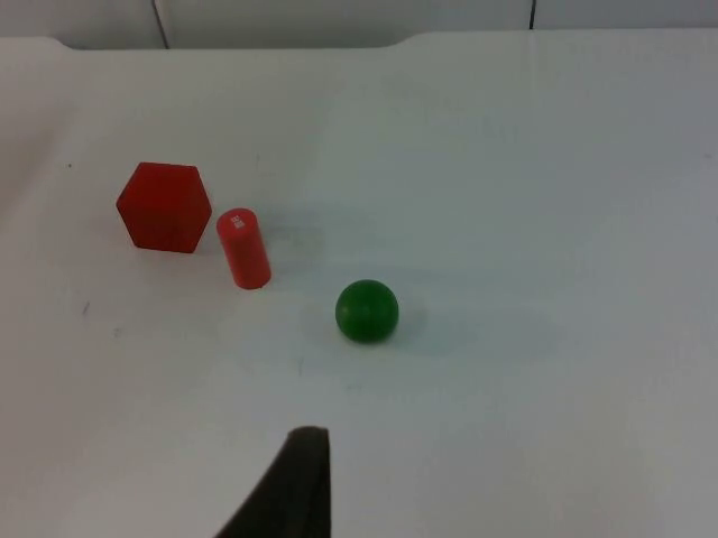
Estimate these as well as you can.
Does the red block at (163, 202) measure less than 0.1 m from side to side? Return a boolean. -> true
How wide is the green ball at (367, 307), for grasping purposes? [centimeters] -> It's about 4.2 cm across.
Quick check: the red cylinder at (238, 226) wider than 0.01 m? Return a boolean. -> true
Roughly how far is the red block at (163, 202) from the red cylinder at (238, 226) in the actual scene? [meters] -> I get 0.076 m.
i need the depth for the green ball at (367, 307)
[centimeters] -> Maybe 45.3 cm.
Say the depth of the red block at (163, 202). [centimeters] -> 50.9 cm or so.
